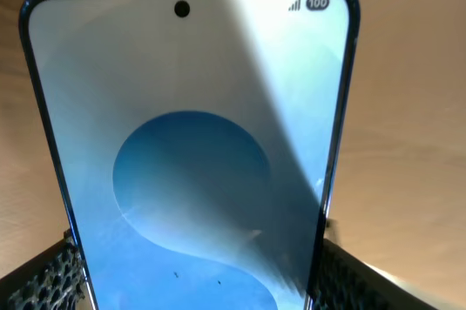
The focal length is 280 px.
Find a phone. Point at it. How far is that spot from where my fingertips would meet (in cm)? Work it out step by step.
Where the fingertips would meet: at (196, 253), depth: about 9.5 cm
Phone: at (190, 84), depth: about 6.9 cm
Forward = object depth - fingertip depth = 6.9 - 9.5 = -2.6 cm
Right of the fingertips: about -0.1 cm
Down from the fingertips: about -5.0 cm
Distance = sqrt(forward^2 + right^2 + down^2) = sqrt((-2.6)^2 + (-0.1)^2 + (-5.0)^2) = 5.6 cm
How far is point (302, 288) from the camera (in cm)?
8.8
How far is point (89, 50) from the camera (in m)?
0.067
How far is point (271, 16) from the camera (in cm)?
6.1
